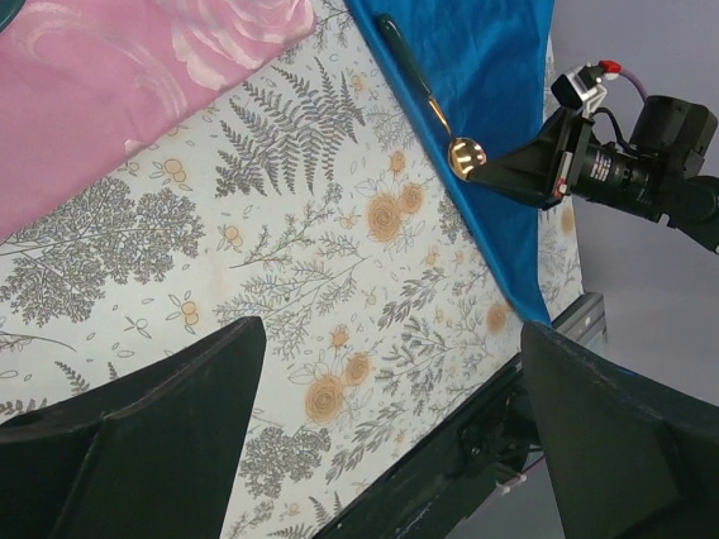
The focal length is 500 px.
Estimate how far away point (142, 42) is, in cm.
29.6
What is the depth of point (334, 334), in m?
0.431
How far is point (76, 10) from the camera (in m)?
0.274
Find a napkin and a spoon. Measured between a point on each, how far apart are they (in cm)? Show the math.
Napkin: pixel (474, 20), depth ~ 54.1 cm
Spoon: pixel (465, 153), depth ~ 51.5 cm
Offset in the image plane ~ 15.3 cm
Depth offset = 54.1 - 51.5 = 2.6 cm
Total distance = sqrt(offset in the image plane**2 + depth offset**2) = sqrt(15.3**2 + 2.6**2) = 15.5 cm
